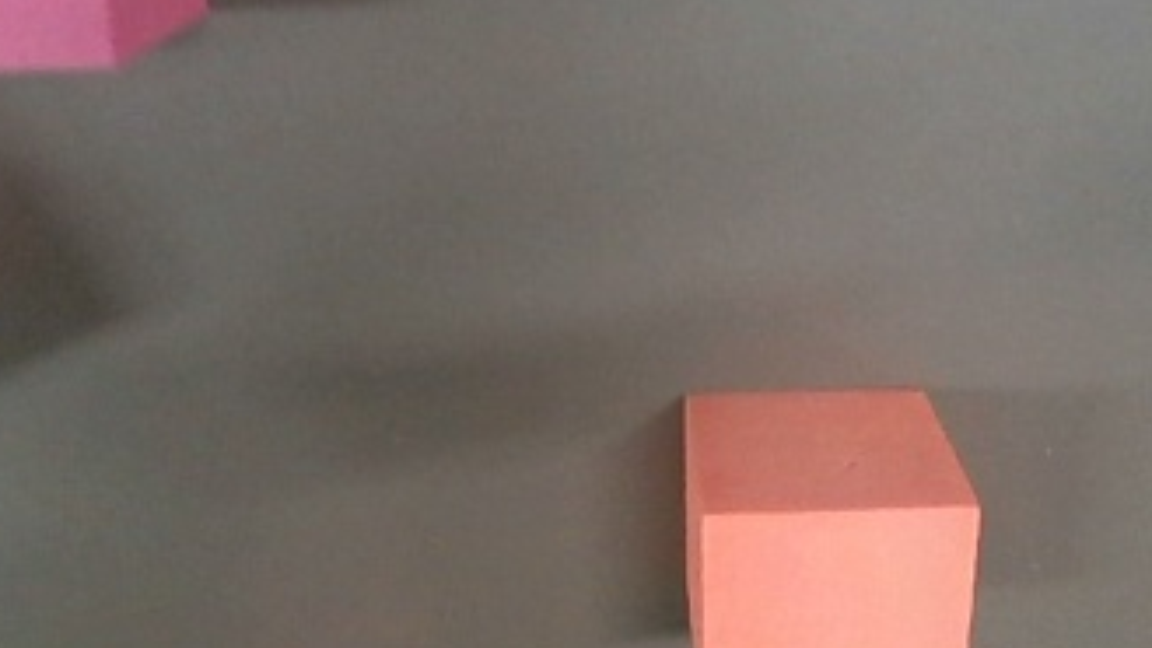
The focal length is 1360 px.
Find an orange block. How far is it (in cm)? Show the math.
Location: (828, 502)
Opposite edges: (687, 562), (974, 556)
Size in pixels = √((974 − 687)² + (562 − 556)²) = 287 px
Real size ≈ 6.4 cm
Depth = focal length × real size ÷ size in pixels = 1360 × 6.4 ÷ 287 = 30.3 cm
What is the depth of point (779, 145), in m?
0.327
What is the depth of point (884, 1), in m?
0.315
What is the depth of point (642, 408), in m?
0.352
